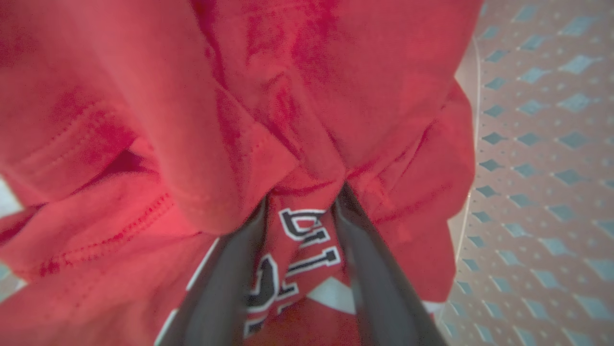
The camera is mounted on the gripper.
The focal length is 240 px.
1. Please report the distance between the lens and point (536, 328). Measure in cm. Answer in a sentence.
The range from the camera to point (536, 328) is 14.2 centimetres.
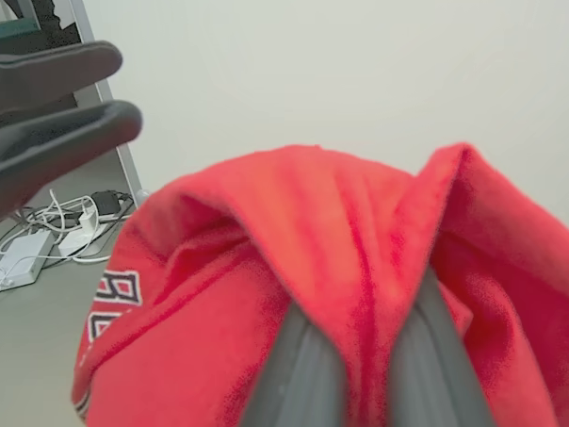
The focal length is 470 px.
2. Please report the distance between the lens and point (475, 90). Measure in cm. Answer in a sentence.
The range from the camera to point (475, 90) is 55.0 centimetres.
